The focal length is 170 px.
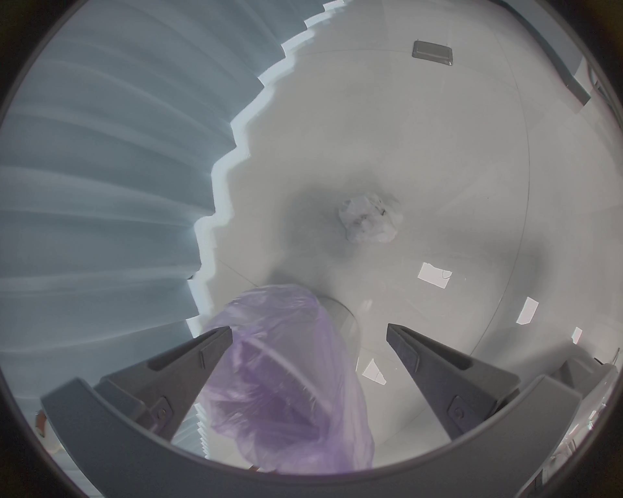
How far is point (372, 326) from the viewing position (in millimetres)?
316

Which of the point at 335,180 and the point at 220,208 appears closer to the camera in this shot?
the point at 335,180

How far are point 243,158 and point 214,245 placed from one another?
0.302m

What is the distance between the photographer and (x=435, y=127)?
25.8 cm

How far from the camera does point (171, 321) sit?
429 mm

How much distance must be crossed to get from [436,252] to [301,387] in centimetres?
30.8

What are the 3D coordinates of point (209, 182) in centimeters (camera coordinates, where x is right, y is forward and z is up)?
(-32.4, 47.4, 21.5)

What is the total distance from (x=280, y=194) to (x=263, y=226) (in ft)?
0.312

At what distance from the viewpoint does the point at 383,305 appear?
30.9 centimetres

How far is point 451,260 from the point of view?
0.255 m

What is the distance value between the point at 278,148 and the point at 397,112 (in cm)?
32.0

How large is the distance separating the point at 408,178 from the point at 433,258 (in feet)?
0.535

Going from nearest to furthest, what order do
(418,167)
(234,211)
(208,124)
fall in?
(418,167) → (208,124) → (234,211)

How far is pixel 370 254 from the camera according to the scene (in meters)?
0.323

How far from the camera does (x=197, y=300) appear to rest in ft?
1.818

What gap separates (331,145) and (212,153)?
1.190ft

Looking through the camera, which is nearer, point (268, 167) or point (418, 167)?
point (418, 167)

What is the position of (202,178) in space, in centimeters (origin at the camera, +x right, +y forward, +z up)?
(-33.6, 45.3, 22.2)

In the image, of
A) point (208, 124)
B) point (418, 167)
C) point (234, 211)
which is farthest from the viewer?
point (234, 211)

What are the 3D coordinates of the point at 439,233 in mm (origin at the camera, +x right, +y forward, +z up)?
(243, 267, 29)

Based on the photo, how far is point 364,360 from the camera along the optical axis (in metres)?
0.318

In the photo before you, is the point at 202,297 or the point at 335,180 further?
the point at 202,297

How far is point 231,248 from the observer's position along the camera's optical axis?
0.486 m
